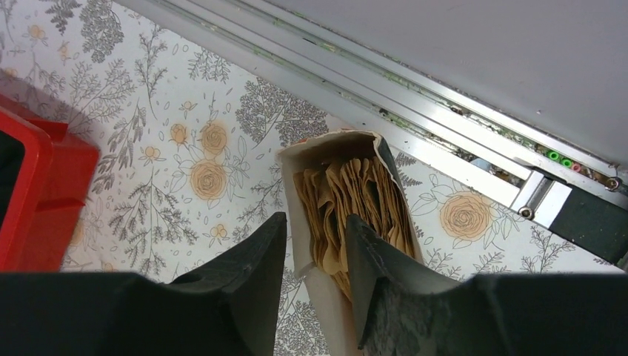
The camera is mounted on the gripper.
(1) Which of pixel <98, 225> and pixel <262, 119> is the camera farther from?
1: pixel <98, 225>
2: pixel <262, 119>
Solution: 1
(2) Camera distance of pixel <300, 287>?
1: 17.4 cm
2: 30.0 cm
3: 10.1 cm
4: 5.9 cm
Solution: 2
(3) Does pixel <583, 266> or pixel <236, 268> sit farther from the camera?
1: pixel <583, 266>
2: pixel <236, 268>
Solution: 1
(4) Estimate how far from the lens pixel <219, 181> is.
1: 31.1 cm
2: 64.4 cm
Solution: 1
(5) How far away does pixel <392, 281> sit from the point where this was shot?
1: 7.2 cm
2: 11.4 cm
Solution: 1
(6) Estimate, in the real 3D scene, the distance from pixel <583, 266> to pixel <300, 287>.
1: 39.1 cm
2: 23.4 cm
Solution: 2
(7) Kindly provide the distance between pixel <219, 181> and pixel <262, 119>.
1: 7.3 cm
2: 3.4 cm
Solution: 1
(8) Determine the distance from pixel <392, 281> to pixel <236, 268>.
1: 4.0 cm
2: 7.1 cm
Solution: 1
